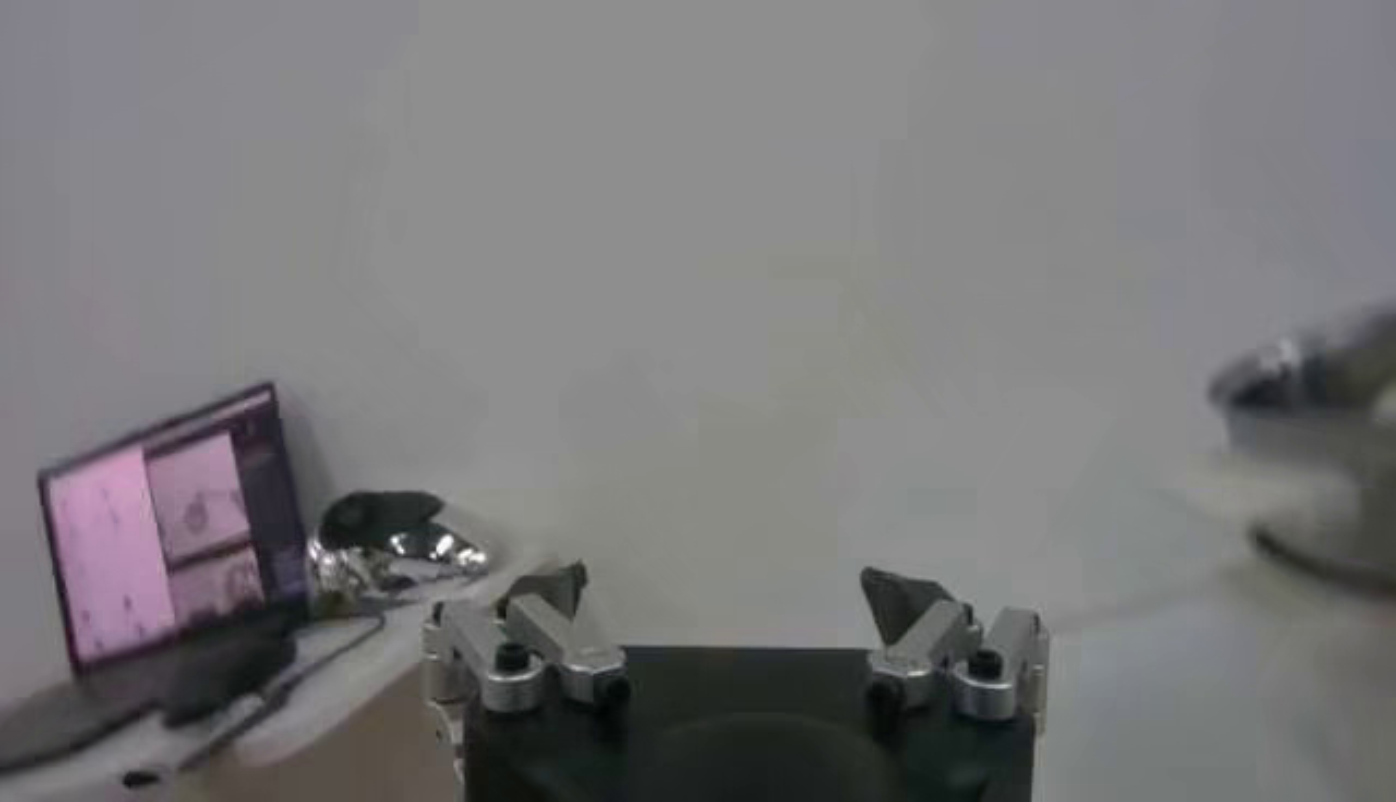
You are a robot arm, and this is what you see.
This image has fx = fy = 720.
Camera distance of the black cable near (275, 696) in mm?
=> 474
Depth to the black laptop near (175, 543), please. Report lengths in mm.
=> 879
